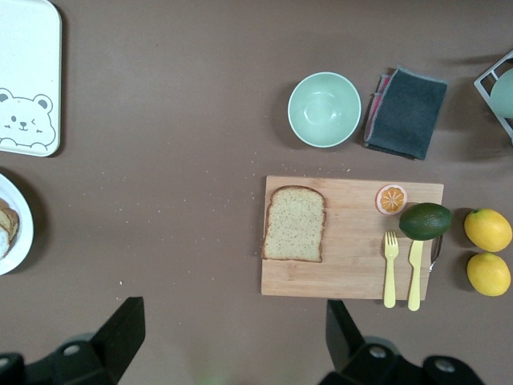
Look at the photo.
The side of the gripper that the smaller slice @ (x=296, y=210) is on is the right.
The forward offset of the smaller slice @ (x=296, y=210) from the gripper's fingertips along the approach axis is 41.3 cm.
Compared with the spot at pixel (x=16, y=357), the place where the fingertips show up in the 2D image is higher.
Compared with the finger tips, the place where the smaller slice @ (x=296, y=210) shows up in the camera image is higher.
